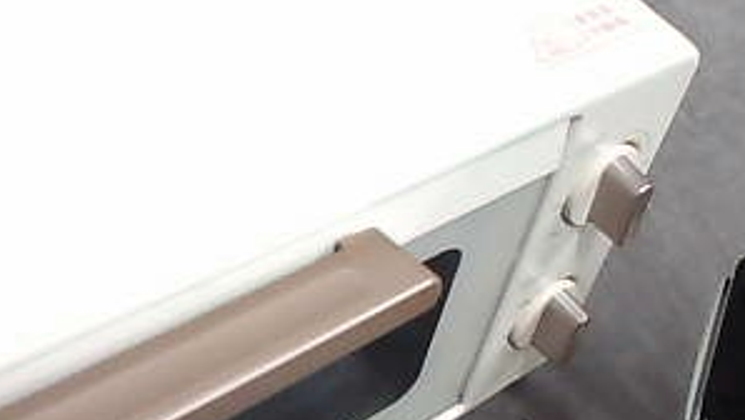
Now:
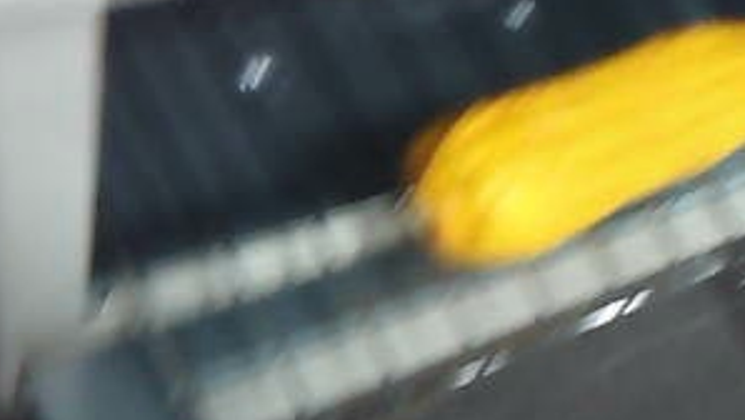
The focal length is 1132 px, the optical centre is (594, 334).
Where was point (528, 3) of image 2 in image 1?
hidden
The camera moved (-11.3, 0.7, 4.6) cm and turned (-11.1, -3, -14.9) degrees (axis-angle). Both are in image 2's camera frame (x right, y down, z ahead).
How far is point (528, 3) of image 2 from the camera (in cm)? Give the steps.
Same point in image 1: hidden, so can't triangulate
Depth ≈ 41.3 cm
